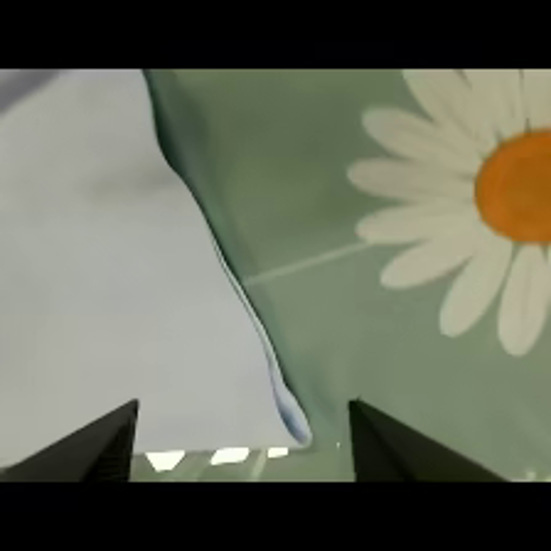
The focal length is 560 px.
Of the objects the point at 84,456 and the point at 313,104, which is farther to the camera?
the point at 313,104

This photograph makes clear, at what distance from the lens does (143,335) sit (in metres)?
0.28

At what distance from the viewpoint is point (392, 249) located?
8.07 inches

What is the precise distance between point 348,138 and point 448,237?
0.05 meters

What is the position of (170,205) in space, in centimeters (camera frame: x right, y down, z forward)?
(-2.9, -4.4, 24.4)

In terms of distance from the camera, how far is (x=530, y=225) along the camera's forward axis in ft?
0.59

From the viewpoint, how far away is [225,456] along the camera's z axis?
28.4 cm

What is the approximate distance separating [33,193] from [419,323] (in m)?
0.19

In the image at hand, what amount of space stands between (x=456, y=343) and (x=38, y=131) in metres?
0.20

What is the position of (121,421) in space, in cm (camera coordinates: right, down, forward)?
(-3.6, 3.6, 17.3)

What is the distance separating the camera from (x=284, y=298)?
9.27 inches

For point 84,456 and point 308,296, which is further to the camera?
point 308,296

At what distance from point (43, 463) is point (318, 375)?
0.13 meters

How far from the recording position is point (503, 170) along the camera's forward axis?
178mm

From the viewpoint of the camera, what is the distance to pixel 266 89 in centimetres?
20.6

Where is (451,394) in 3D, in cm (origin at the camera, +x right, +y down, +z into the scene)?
(8.2, 3.4, 21.8)

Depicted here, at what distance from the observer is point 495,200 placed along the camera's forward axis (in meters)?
0.18

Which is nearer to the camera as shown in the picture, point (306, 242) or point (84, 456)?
point (84, 456)

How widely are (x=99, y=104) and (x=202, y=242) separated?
73 millimetres

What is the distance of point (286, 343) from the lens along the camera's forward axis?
0.24 m

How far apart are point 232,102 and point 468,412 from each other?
0.489 feet
